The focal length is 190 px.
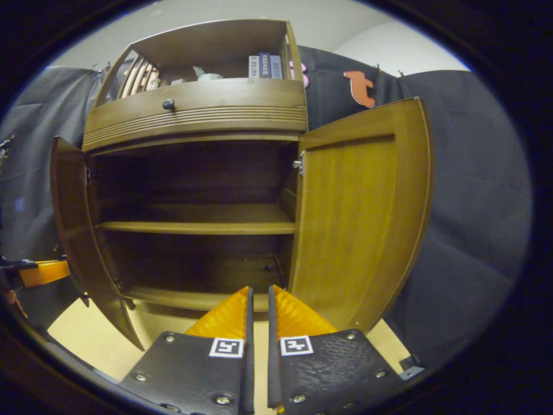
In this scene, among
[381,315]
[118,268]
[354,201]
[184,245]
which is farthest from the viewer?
[184,245]

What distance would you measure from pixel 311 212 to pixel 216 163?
16.47 inches

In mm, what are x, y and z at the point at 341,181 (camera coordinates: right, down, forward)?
(73, -33, 193)

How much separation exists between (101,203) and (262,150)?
20.53 inches

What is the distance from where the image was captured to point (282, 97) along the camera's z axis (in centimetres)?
28.7

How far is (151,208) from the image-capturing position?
46.9 centimetres

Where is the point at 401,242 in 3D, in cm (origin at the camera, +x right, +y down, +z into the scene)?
(8.9, 2.7, 10.6)

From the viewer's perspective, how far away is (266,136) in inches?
11.98

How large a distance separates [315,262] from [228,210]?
29.8cm

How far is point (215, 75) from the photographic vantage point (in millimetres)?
359

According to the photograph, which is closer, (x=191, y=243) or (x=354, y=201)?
(x=354, y=201)

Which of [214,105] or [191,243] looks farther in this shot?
[191,243]

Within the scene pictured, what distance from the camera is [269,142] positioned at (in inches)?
14.01

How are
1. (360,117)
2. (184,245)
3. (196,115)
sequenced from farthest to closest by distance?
(184,245) > (196,115) > (360,117)

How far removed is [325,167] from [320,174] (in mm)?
20

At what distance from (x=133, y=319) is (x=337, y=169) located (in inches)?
26.62

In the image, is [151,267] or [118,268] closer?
[118,268]

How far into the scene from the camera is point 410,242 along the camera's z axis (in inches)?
3.83

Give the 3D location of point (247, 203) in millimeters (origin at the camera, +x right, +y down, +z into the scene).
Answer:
(-89, -16, 575)

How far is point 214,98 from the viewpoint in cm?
26.7

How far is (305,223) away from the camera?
0.314 m

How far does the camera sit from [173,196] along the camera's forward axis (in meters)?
0.567
